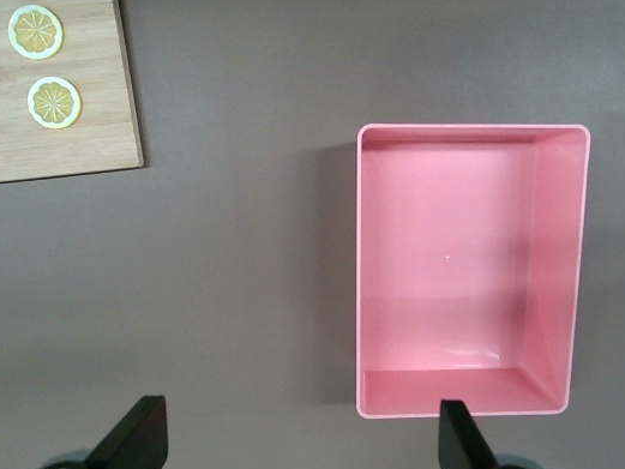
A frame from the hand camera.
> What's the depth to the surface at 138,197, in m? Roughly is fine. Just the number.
0.58
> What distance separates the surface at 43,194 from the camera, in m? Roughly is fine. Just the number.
0.59
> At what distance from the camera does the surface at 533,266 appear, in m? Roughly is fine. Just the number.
0.58
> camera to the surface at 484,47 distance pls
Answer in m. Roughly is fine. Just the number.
0.55
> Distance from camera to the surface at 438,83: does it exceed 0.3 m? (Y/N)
Y
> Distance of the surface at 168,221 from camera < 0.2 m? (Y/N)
N
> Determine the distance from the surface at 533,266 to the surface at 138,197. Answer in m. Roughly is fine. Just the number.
0.50
